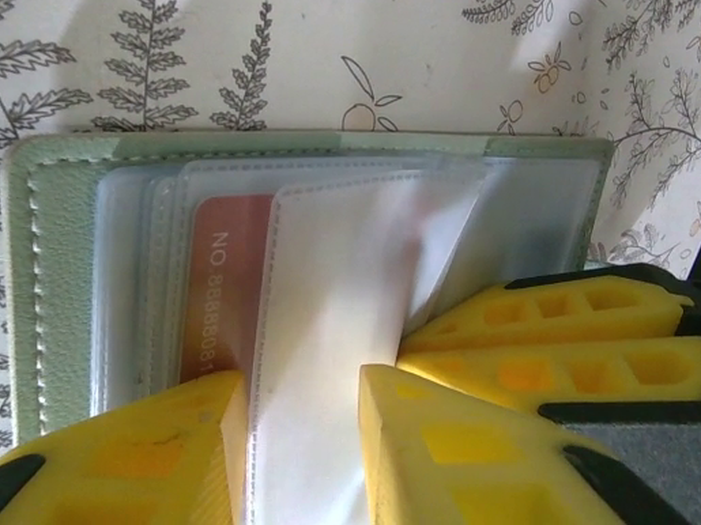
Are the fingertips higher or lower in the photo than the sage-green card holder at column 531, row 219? lower
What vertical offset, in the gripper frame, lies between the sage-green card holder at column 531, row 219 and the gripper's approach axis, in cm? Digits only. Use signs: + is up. +0.2
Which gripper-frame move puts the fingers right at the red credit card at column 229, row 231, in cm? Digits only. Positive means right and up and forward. -1.2, +2.9, +0.7
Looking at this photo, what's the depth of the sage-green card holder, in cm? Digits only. 14.7
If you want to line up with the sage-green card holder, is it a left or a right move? right
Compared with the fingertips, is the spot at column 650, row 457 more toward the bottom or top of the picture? bottom
